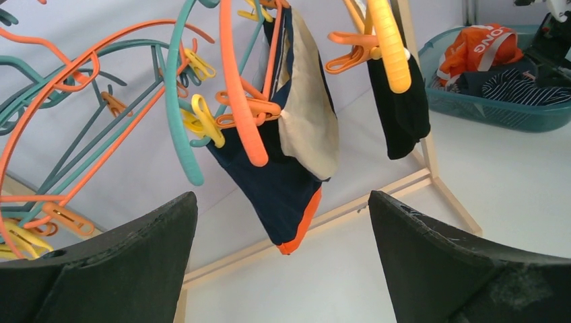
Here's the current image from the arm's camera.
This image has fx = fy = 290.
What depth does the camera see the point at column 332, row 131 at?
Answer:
393 millimeters.
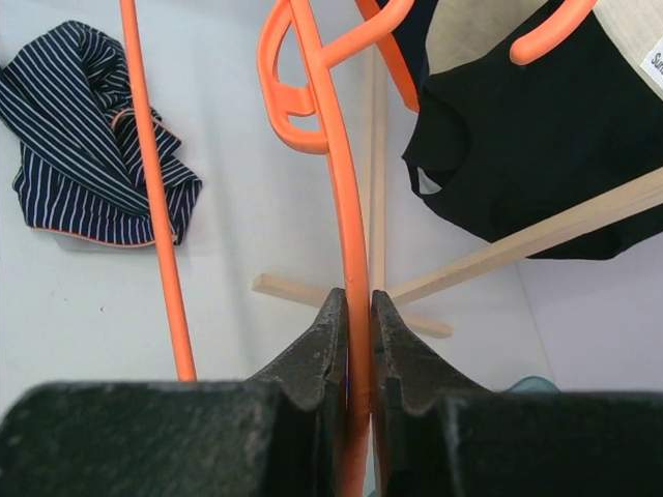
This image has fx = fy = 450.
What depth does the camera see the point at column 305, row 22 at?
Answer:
137 millimeters.
